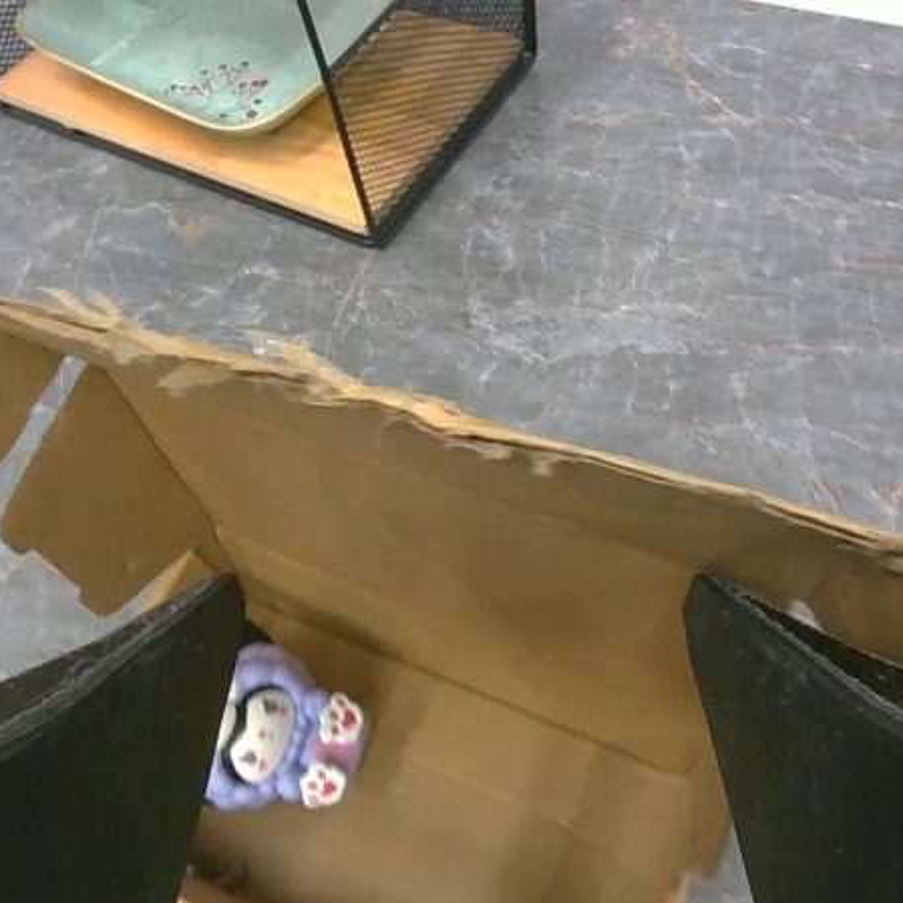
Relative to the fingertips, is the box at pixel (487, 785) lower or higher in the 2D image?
lower
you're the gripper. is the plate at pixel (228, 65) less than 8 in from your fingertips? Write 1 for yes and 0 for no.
0
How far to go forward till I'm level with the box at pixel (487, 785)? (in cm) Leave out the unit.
1.3
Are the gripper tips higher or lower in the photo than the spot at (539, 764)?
higher
